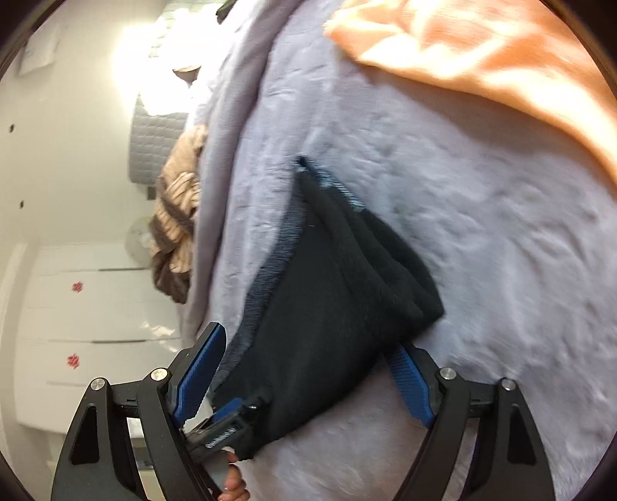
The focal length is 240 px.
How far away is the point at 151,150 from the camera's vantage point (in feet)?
4.049

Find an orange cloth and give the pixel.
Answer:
(482,57)

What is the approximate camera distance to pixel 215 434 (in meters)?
0.151

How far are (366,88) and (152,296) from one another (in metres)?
2.136

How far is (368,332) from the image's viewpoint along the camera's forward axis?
10.6cm

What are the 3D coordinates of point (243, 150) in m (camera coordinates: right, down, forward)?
(-0.080, -0.151, 0.288)

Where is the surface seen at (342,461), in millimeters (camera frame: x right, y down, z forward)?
(32, 163, 142)

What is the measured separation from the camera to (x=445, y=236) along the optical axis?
0.307 ft

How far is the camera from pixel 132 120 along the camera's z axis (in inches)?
40.33

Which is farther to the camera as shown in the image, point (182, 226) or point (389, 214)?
point (182, 226)

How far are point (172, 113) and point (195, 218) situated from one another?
112.8cm

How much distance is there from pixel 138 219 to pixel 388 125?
2.239 m

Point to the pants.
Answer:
(328, 308)

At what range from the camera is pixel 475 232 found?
80 mm

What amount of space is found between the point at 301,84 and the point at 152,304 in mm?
2051

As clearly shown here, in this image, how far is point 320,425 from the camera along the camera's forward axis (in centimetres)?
16.9

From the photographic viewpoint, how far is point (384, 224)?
119mm

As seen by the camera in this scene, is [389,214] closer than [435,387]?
No

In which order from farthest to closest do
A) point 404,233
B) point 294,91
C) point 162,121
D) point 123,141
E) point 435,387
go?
point 123,141 → point 162,121 → point 294,91 → point 404,233 → point 435,387
